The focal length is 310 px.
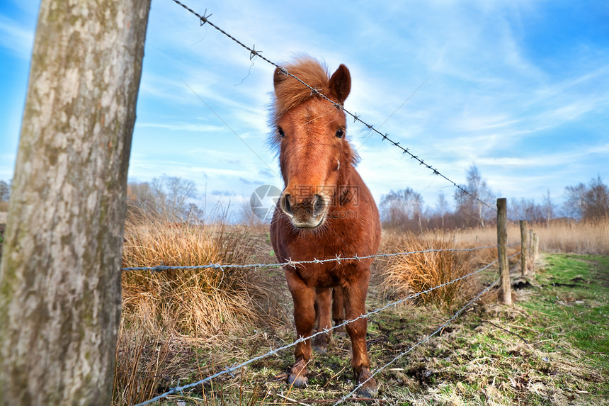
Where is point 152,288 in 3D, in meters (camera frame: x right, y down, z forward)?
(-1.90, 1.06, 3.89)

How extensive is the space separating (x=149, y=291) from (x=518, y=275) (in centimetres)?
808

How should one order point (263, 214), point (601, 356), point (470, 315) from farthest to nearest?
point (263, 214) > point (470, 315) > point (601, 356)

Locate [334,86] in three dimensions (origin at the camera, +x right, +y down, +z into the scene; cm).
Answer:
(27, -105, 279)

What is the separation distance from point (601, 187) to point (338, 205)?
81.2 feet

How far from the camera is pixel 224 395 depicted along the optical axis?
246cm

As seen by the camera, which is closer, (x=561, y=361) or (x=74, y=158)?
(x=74, y=158)

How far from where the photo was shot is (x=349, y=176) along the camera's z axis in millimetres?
2857

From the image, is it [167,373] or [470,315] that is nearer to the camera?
[167,373]

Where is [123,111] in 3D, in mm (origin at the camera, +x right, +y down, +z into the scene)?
(-518, -262, 891)

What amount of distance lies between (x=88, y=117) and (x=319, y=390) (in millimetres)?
2706

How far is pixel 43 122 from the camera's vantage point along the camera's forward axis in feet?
2.54

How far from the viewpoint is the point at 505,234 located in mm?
5023

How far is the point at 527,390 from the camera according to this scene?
2.52m

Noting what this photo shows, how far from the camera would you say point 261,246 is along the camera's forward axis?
8.08m

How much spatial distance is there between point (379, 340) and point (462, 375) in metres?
1.19

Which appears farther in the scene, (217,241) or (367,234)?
(217,241)

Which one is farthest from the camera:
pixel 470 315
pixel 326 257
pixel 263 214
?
pixel 263 214

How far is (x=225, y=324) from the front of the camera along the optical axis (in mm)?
3828

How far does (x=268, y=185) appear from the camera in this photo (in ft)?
39.2

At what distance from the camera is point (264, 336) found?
12.4 ft

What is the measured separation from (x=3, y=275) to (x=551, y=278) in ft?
31.0

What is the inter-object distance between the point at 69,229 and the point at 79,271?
11 centimetres
